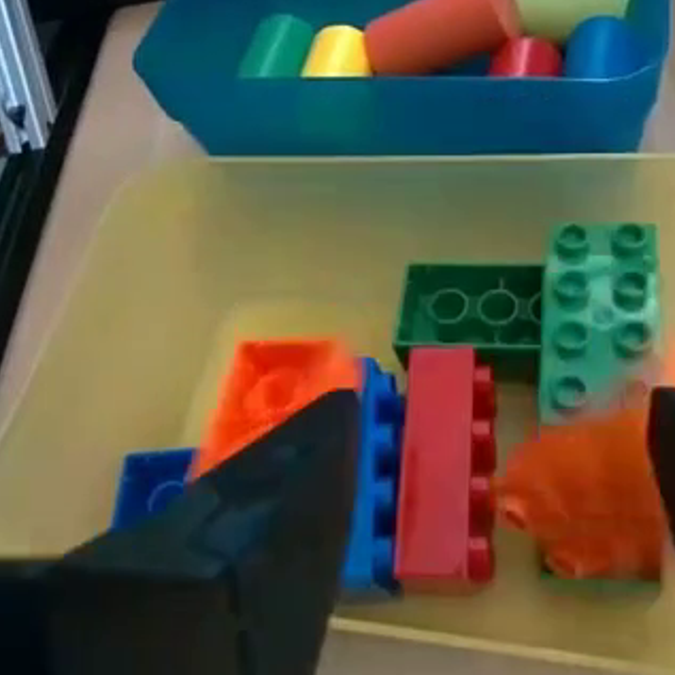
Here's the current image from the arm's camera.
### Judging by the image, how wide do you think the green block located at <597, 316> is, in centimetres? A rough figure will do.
It measures about 3 centimetres.

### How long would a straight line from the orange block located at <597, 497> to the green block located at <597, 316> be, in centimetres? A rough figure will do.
About 5 centimetres, straight-line.

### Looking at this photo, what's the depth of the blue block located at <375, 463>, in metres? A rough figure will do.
Depth: 0.19 metres.

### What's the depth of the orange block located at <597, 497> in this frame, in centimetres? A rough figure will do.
That's 17 centimetres.

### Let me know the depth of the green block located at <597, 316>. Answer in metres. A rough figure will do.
Looks like 0.19 metres.

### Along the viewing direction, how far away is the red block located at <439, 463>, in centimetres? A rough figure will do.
I'd say 18 centimetres.

